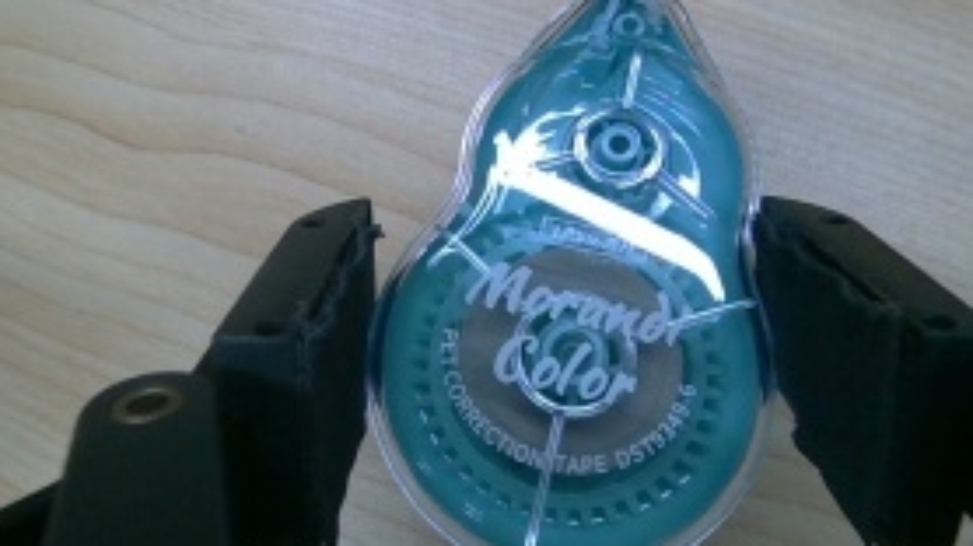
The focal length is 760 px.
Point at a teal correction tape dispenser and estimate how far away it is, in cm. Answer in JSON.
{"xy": [575, 369], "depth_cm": 7.9}
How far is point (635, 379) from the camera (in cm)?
7.9
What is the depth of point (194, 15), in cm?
17.4
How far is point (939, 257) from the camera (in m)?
0.15
